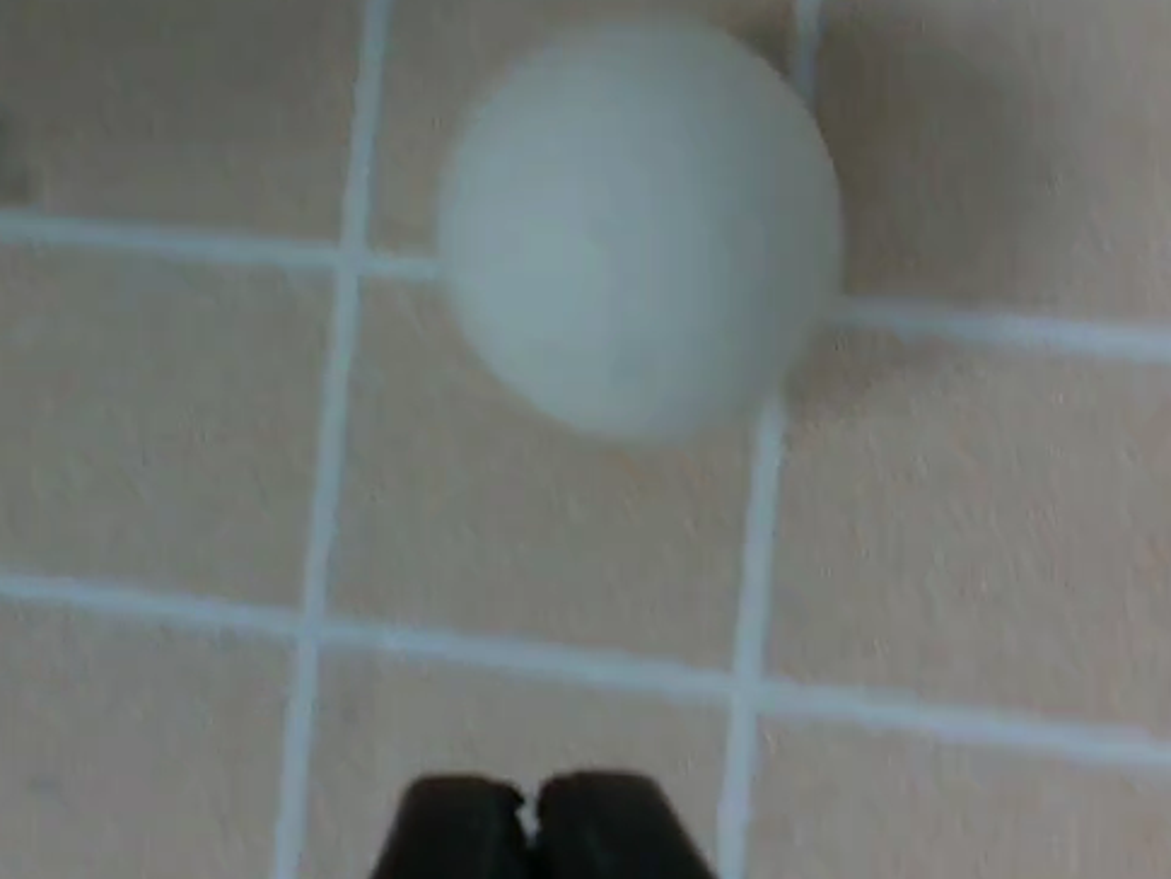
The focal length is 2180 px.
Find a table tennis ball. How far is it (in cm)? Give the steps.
Pixel: (638, 182)
Opposite edges: (638, 22), (638, 440)
Size in pixels = 440 - 22 = 418 px
Real size ≈ 4.0 cm
Distance from the camera = focal length × real size / size in pixels = 2180 × 4.0 / 418 = 20.9 cm
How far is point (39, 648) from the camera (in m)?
0.246
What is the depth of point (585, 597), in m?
0.235
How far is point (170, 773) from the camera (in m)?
0.242
